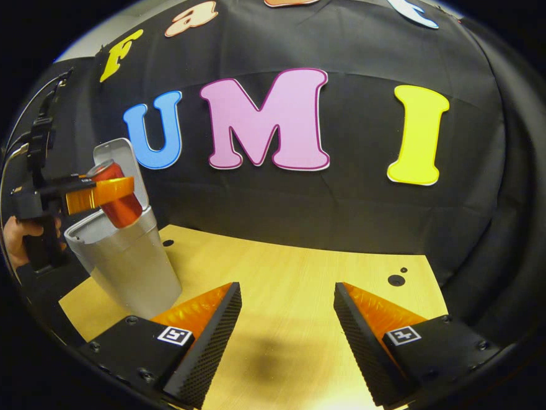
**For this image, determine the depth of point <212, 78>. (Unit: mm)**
Roughly 428 millimeters

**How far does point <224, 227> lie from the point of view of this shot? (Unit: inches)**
Roughly 28.8 inches

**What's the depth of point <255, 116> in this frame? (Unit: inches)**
Roughly 18.0 inches

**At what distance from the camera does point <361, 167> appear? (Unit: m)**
Roughly 0.451 meters

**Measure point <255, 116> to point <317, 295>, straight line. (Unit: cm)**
Roughly 54.6 centimeters

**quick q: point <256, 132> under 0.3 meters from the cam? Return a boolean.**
False

